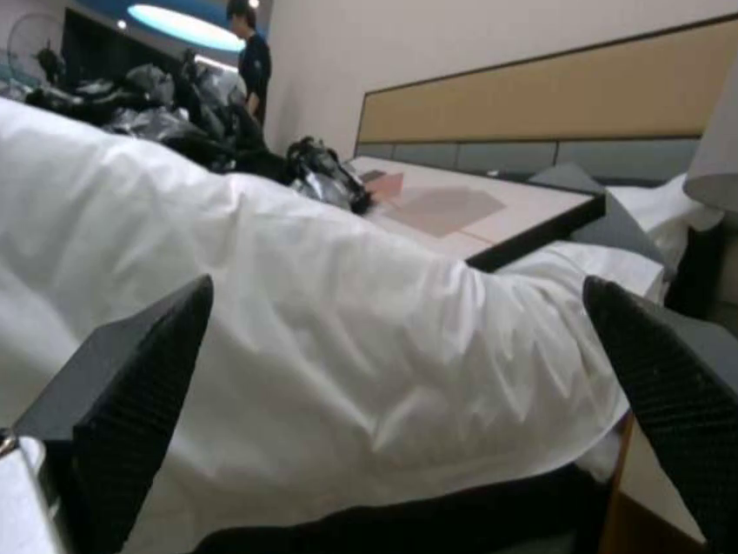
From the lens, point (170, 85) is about 89 centimetres away.
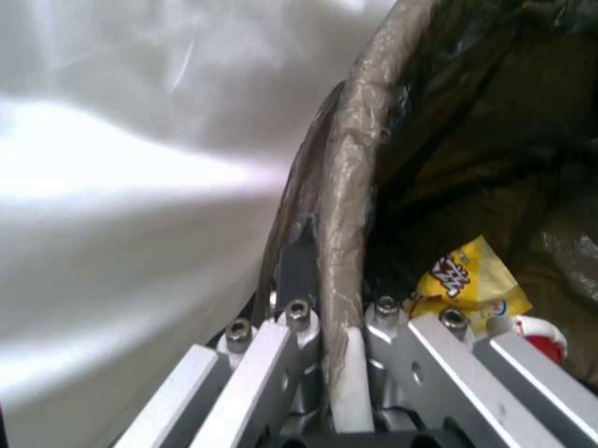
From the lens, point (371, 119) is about 11 centimetres away.
